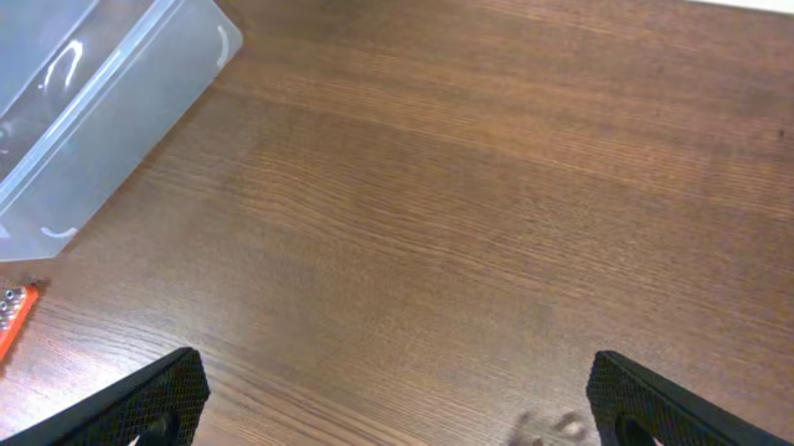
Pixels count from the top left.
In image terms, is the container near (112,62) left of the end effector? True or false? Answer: True
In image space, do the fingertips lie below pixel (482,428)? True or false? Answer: False
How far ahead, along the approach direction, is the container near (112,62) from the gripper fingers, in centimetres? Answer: 23.0
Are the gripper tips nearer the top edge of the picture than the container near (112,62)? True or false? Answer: False
